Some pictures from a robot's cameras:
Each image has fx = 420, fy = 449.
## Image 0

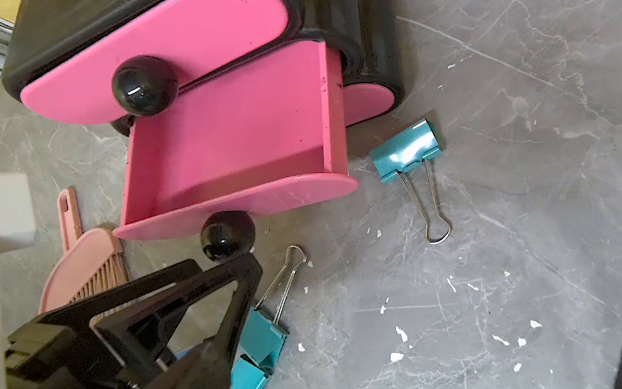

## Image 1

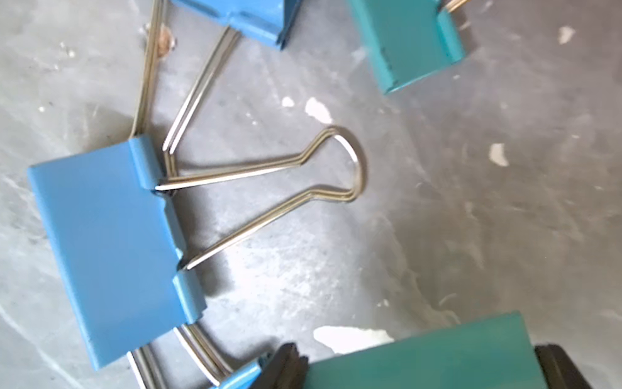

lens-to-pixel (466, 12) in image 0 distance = 306 millimeters
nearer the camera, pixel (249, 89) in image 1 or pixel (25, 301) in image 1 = pixel (249, 89) in image 1
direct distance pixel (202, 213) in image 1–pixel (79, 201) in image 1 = 30 millimeters
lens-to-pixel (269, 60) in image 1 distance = 128 millimeters
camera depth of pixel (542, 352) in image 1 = 86 millimeters
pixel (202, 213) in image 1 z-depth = 142 millimeters
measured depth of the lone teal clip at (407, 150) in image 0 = 302 millimeters
